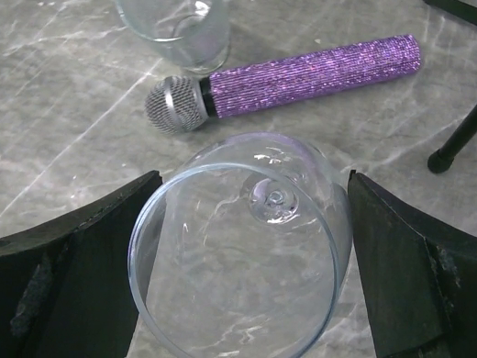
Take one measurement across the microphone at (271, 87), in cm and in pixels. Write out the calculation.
Real size ~ 23.7 cm
Edge pixels: (146, 110), (420, 60)
Apparent size = sqrt((420 - 146)**2 + (110 - 60)**2) = 279 px
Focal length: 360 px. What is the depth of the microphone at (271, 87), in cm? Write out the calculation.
Distance from the camera = focal length * real size / apparent size = 360 * 23.7 / 279 = 30.6 cm
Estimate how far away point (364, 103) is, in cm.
34.2
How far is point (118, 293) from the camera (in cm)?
10.3
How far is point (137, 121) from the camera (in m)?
0.34
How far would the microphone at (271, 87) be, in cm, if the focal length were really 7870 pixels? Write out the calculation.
Distance from the camera = focal length * real size / apparent size = 7870 * 23.7 / 279 = 668.5 cm
